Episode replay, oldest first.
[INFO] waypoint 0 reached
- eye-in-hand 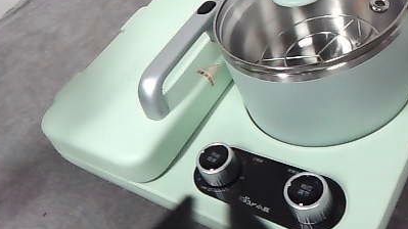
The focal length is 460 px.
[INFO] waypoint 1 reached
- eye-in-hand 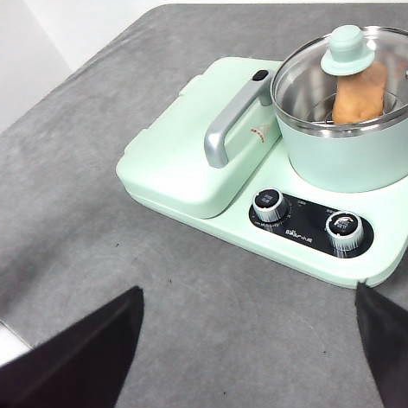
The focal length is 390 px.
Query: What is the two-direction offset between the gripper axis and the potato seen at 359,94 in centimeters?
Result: 10.5 centimeters to the right, 3.5 centimeters up.
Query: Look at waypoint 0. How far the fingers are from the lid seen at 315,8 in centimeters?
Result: 26.4 centimeters.
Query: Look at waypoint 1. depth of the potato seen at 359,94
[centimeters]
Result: 37.4 centimeters.
